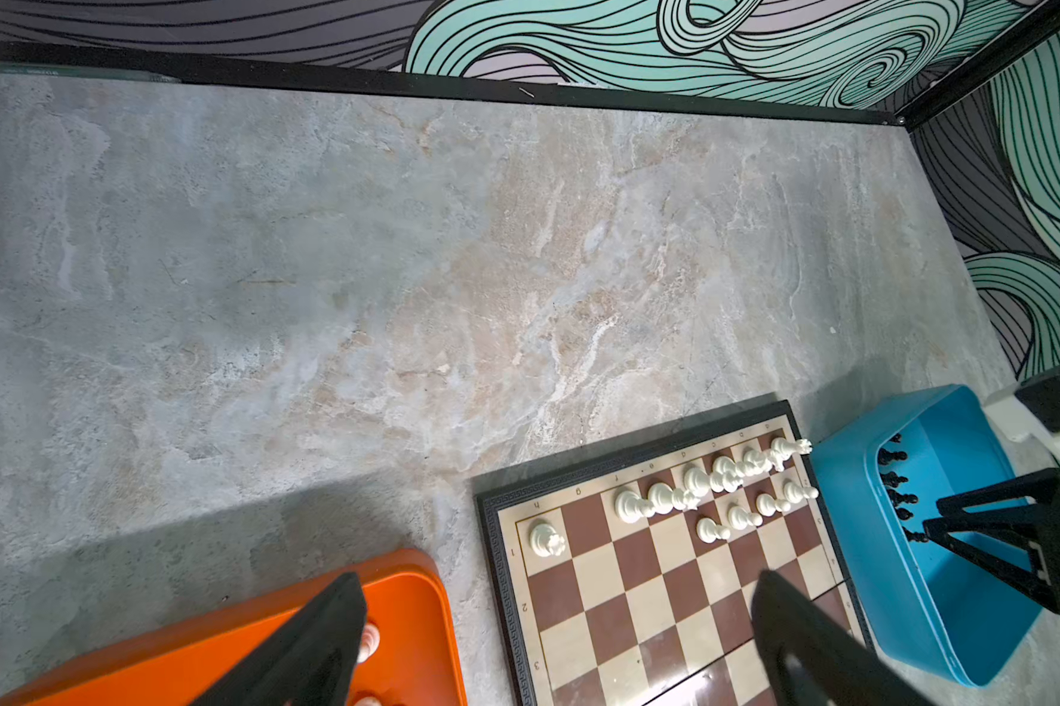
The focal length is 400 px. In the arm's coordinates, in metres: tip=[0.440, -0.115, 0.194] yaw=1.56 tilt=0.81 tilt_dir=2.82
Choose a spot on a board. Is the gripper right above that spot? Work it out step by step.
Board: pixel (627, 627)
Where the gripper would land: (466, 527)
Offset right in the picture ≈ 0.107 m
Offset up in the picture ≈ -0.061 m
Picture right, in the arm's axes = (cos(yaw), sin(yaw)) = (cos(1.56), sin(1.56)) = (0.011, 1.000)
Picture up, in the arm's axes = (-sin(yaw), cos(yaw)) = (-1.000, 0.011)
Move = offset right × picture right + offset up × picture up = 0.107 × (0.011, 1.000) + (-0.061) × (-1.000, 0.011) = (0.062, 0.106) m
New position = tip + move = (0.440, -0.115) + (0.062, 0.106) = (0.502, -0.009) m
Length of the move = √(0.062² + 0.106²) = 0.123 m
Lined up (within 0.02 m)? 0.123 ≥ 0.02, so no
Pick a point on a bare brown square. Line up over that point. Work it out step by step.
Bare brown square: pixel (556, 597)
Where the gripper would land: (466, 527)
Offset right in the picture ≈ 0.056 m
Offset up in the picture ≈ -0.040 m
Picture right, in the arm's axes = (cos(yaw), sin(yaw)) = (cos(1.56), sin(1.56)) = (0.011, 1.000)
Picture up, in the arm's axes = (-sin(yaw), cos(yaw)) = (-1.000, 0.011)
Move = offset right × picture right + offset up × picture up = 0.056 × (0.011, 1.000) + (-0.040) × (-1.000, 0.011) = (0.041, 0.056) m
New position = tip + move = (0.440, -0.115) + (0.041, 0.056) = (0.481, -0.059) m
Length of the move = √(0.041² + 0.056²) = 0.069 m
Already lined up (within 0.02 m)? 0.069 ≥ 0.02, so no
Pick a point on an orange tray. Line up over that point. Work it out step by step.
Orange tray: pixel (157, 677)
Where the gripper would land: (466, 527)
Offset right in the picture ≈ -0.146 m
Offset up in the picture ≈ -0.060 m
Picture right, in the arm's axes = (cos(yaw), sin(yaw)) = (cos(1.56), sin(1.56)) = (0.011, 1.000)
Picture up, in the arm's axes = (-sin(yaw), cos(yaw)) = (-1.000, 0.011)
Move = offset right × picture right + offset up × picture up = -0.146 × (0.011, 1.000) + (-0.060) × (-1.000, 0.011) = (0.058, -0.147) m
New position = tip + move = (0.440, -0.115) + (0.058, -0.147) = (0.498, -0.262) m
Length of the move = √(0.058² + (-0.147)²) = 0.158 m
Already lined up (within 0.02 m)? 0.158 ≥ 0.02, so no
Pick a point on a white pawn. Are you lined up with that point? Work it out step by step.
White pawn: pixel (711, 530)
Where the gripper would land: (466, 527)
Offset right in the picture ≈ 0.172 m
Offset up in the picture ≈ -0.007 m
Picture right, in the arm's axes = (cos(yaw), sin(yaw)) = (cos(1.56), sin(1.56)) = (0.011, 1.000)
Picture up, in the arm's axes = (-sin(yaw), cos(yaw)) = (-1.000, 0.011)
Move = offset right × picture right + offset up × picture up = 0.172 × (0.011, 1.000) + (-0.007) × (-1.000, 0.011) = (0.009, 0.172) m
New position = tip + move = (0.440, -0.115) + (0.009, 0.172) = (0.449, 0.057) m
Length of the move = √(0.009² + 0.172²) = 0.172 m
Lined up (within 0.02 m)? 0.172 ≥ 0.02, so no
